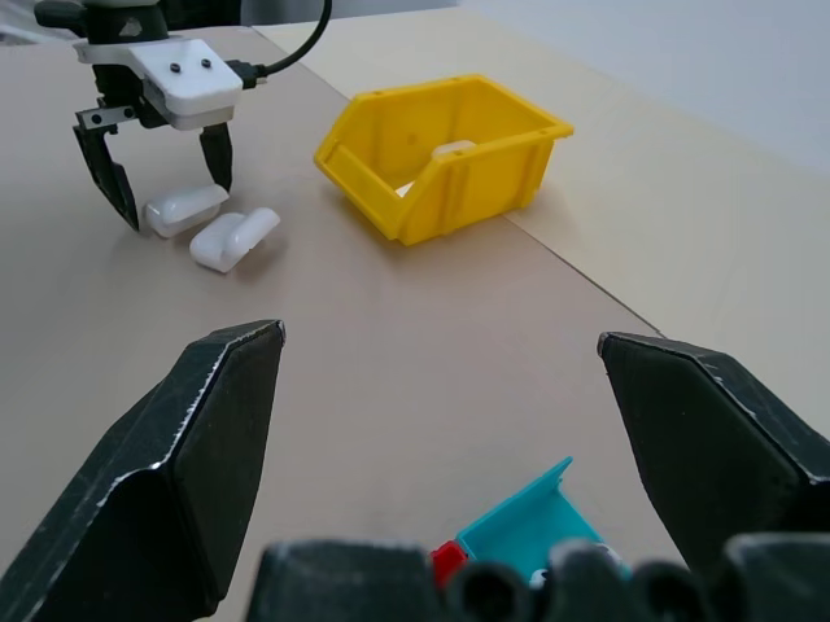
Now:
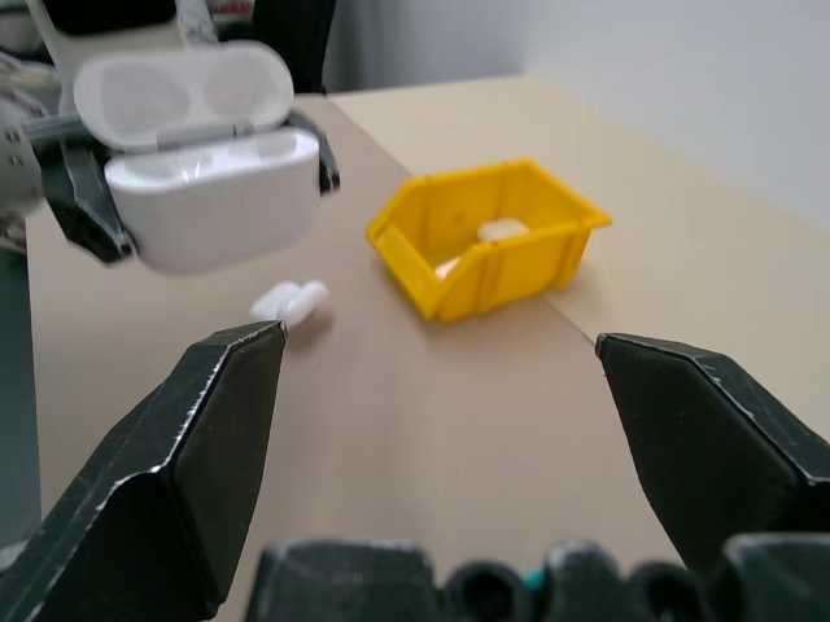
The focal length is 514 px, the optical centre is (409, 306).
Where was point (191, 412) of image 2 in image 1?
on the gripper
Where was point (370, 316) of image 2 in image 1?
[325, 245]
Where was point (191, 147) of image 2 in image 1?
out of view
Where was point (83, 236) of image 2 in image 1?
moved
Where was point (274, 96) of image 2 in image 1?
out of view
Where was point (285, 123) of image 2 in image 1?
moved
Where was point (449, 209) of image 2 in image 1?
[403, 126]
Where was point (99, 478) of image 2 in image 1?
on the gripper
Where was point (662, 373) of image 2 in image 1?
on the gripper
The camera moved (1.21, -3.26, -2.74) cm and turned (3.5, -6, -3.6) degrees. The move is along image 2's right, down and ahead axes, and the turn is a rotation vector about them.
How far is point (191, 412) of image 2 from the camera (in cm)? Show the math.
Same point in image 1: it moves with the camera, so can't triangulate
Estimated depth ≈ 6.2 cm
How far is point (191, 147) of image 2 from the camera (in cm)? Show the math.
Same point in image 1: out of view, so can't triangulate
Estimated depth ≈ 12.7 cm
